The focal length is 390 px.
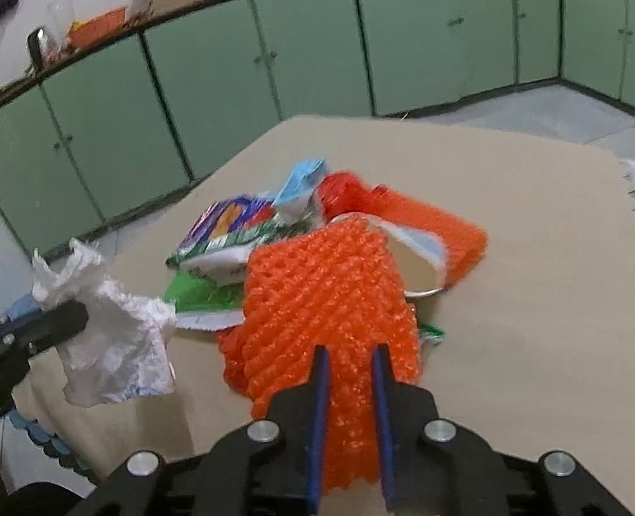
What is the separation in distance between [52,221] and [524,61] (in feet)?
8.387

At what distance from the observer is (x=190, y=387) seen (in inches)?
10.98

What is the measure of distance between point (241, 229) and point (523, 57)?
218.6 cm

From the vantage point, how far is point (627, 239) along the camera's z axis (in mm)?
283

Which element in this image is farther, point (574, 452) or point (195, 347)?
point (195, 347)

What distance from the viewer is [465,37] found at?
5.230 ft

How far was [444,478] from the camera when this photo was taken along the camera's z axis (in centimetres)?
6.6

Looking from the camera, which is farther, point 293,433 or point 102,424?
point 102,424

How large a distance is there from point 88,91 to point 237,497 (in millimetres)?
1596

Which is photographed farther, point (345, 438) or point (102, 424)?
point (102, 424)

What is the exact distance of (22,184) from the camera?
1.270 m

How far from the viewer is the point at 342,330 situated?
13.7 centimetres

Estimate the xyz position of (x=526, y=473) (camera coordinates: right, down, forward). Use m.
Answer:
(0.043, 0.046, 0.065)

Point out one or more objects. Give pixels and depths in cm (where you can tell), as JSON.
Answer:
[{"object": "tissue", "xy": [114, 349], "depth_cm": 18.7}, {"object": "orange foam net", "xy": [330, 298]}]

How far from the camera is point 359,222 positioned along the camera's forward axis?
16.8 cm

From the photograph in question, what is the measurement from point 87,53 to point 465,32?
168.5cm

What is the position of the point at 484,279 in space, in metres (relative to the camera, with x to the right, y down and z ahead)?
(0.137, 0.017, 0.298)

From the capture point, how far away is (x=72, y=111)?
1220 millimetres
